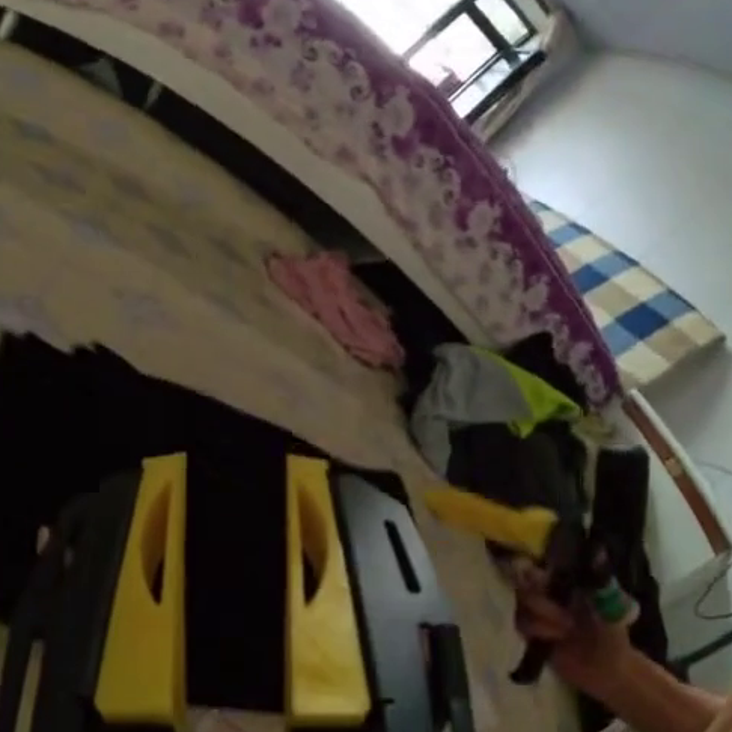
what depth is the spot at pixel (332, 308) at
Roughly 111.3 cm from the viewpoint.
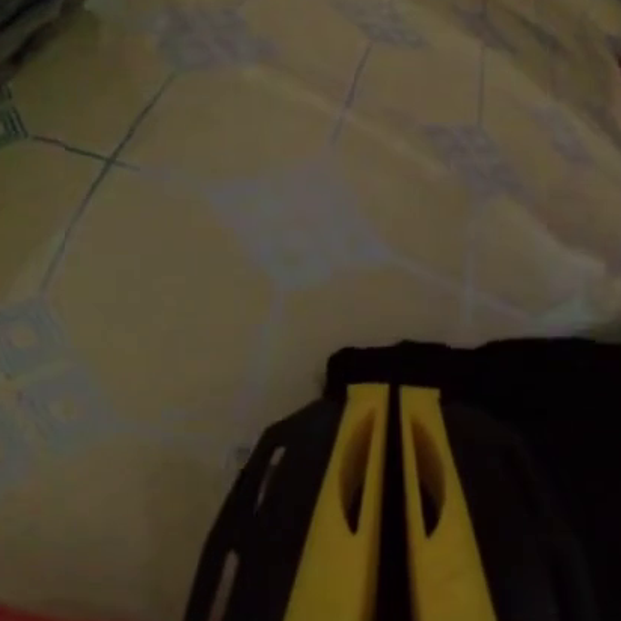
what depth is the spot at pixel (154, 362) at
Roughly 22.3 cm from the viewpoint.
